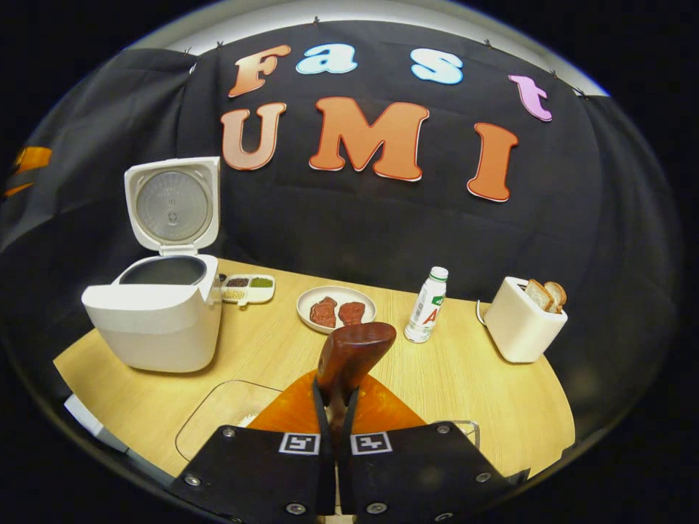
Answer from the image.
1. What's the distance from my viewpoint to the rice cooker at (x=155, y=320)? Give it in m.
~0.217 metres
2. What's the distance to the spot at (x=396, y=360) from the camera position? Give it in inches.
~16.3 inches
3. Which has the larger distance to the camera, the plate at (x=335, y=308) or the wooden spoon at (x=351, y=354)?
the plate
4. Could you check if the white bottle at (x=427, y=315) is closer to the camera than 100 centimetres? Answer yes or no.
yes
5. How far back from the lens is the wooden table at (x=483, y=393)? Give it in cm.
~31.4 centimetres
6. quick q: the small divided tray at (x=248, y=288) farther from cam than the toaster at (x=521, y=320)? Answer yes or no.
yes
